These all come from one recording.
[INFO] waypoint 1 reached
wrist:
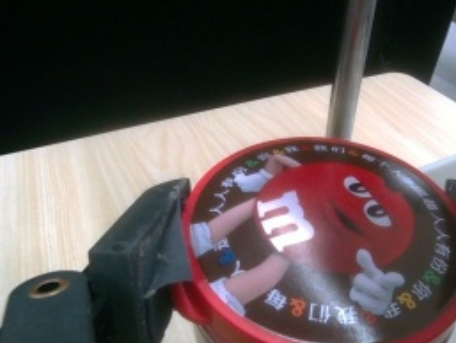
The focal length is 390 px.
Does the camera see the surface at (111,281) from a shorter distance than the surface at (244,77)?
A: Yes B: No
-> A
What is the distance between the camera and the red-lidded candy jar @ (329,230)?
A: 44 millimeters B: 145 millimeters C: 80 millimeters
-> C
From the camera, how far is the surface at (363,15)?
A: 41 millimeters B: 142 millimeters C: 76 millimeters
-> B
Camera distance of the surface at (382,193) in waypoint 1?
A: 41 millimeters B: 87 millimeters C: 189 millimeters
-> B
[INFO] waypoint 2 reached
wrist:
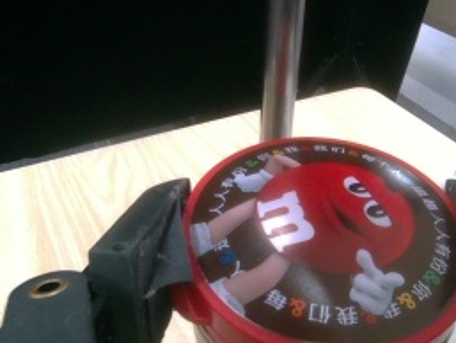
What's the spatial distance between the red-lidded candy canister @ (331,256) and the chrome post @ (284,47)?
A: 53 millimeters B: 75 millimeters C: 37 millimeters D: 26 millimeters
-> B
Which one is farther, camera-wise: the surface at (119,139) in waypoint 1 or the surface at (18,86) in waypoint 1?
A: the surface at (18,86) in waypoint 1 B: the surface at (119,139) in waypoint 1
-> A
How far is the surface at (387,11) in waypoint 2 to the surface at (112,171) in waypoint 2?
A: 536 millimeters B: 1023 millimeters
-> B
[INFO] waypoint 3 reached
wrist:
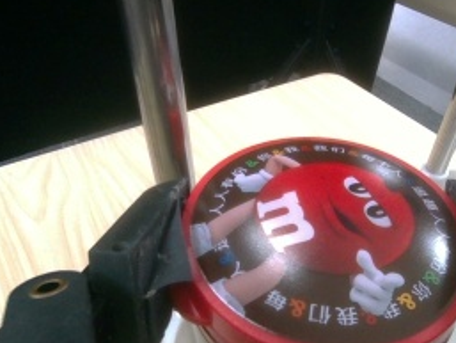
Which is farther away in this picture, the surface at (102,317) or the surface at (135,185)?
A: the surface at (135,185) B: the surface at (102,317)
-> A
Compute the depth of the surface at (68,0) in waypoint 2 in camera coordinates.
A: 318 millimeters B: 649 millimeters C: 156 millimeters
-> B
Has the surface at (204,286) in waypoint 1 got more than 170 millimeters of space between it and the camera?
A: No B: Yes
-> A
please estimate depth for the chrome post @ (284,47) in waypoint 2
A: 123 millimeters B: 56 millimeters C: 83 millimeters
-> A
